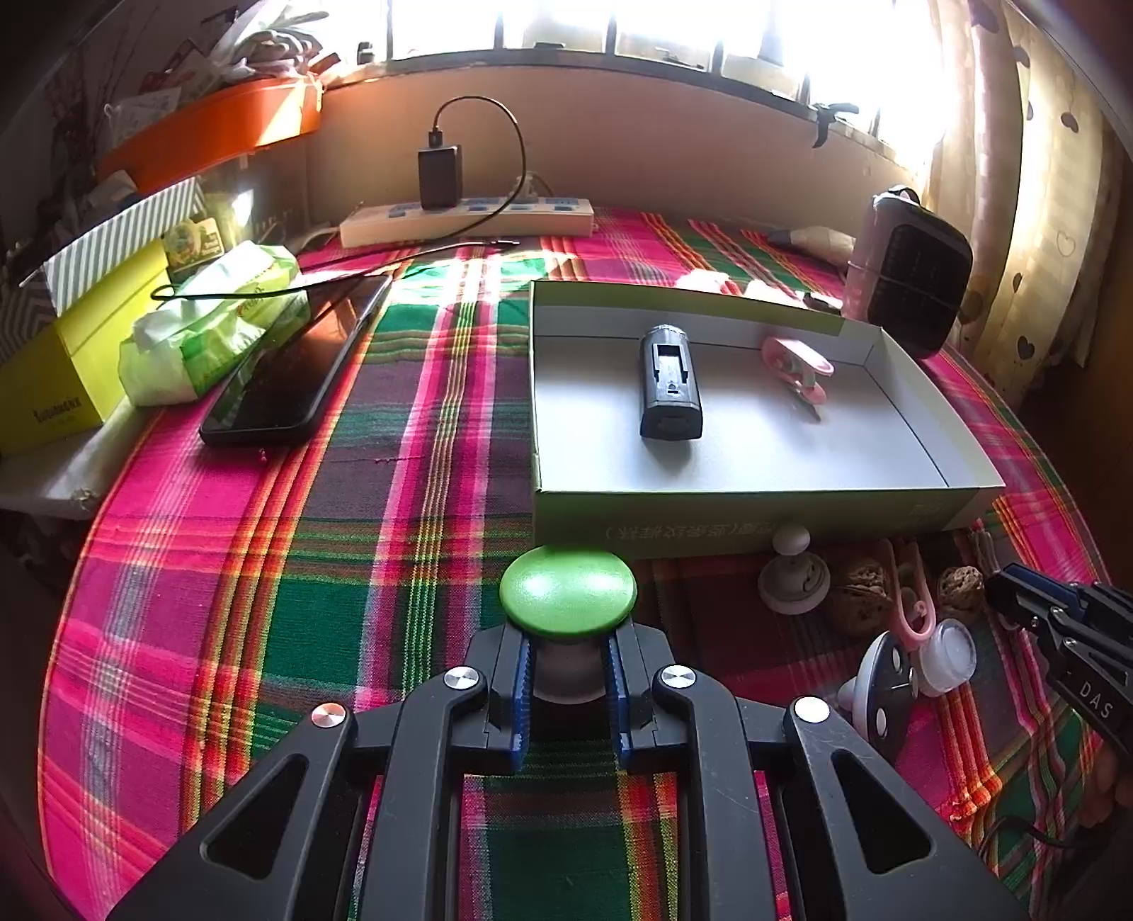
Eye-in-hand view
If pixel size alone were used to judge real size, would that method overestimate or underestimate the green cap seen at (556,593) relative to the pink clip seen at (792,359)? Overestimate
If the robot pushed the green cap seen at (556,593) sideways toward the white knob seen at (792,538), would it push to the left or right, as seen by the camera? Right
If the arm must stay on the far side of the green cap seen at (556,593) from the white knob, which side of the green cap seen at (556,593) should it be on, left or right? Left
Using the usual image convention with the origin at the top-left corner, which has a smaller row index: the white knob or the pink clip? The pink clip
